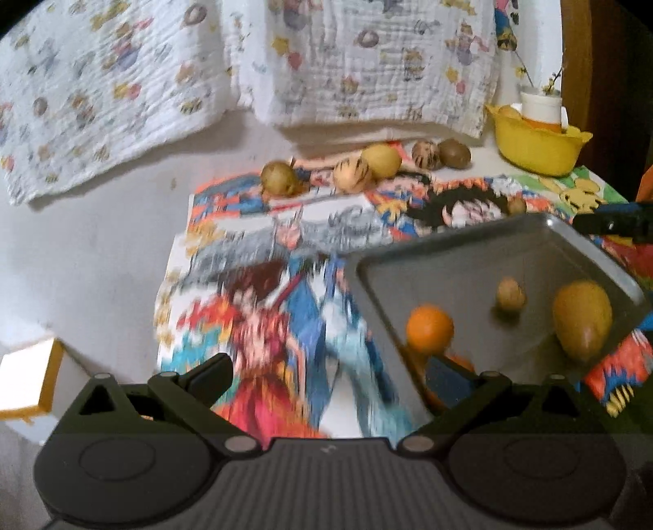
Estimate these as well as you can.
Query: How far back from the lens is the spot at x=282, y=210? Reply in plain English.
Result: Along the camera's viewing axis, the spot at x=282, y=210 is 39 centimetres out.
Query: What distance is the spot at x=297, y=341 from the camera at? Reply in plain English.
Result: The distance between the lens and the spot at x=297, y=341 is 23 centimetres.
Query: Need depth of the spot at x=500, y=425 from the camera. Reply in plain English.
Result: The spot at x=500, y=425 has a depth from the camera of 6 centimetres.
